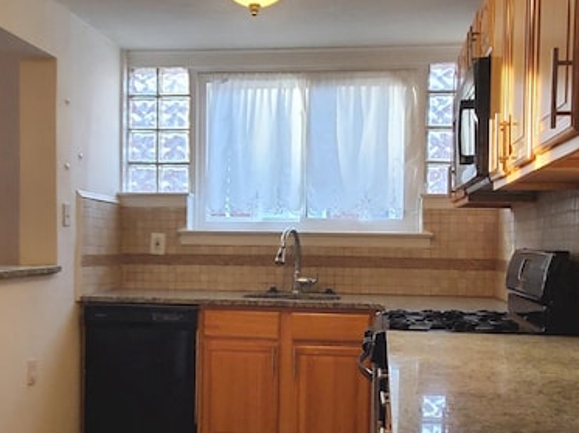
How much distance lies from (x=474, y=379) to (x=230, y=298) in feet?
6.73

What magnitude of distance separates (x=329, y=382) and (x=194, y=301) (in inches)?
30.7

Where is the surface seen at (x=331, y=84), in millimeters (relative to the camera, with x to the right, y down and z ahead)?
(235, -742, 4104)

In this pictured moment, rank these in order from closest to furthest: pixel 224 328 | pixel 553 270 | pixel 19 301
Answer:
pixel 553 270 < pixel 19 301 < pixel 224 328

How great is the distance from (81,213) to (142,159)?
0.75 meters

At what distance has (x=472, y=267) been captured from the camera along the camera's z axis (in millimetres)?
3990

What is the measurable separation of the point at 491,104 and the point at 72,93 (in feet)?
6.71

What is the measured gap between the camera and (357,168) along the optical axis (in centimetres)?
407

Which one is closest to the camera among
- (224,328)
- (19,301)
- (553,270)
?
(553,270)

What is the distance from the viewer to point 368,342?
2576mm

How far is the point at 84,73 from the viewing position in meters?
3.64

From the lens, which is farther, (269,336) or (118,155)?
(118,155)

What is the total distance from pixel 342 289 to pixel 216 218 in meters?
0.85

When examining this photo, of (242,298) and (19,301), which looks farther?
(242,298)

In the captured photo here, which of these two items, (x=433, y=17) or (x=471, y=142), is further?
(x=433, y=17)

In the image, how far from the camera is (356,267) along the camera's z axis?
4038 millimetres

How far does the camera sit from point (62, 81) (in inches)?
133

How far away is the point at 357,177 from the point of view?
4.07 m

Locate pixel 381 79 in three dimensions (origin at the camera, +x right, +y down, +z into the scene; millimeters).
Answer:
(511, -760, 4074)

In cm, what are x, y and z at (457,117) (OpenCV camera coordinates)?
(69, -40, 299)

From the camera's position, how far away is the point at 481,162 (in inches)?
95.5

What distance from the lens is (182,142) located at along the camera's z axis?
4.20m

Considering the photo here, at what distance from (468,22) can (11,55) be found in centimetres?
224
